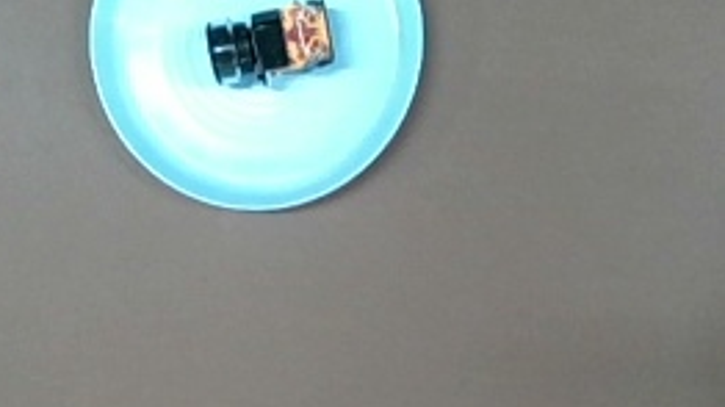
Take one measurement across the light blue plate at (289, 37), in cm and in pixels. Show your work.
Real size ≈ 18.5 cm
Opposite edges: (89, 37), (421, 37)
Size in pixels = 421 - 89 = 332 px
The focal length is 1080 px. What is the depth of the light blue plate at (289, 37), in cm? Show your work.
Depth = focal length × real size / size in pixels = 1080 × 18.5 / 332 = 60.2 cm
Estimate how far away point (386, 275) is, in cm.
62.5
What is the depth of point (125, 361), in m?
0.641
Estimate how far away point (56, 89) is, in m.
0.619
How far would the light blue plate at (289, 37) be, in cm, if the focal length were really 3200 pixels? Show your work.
Depth = focal length × real size / size in pixels = 3200 × 18.5 / 332 = 178.3 cm
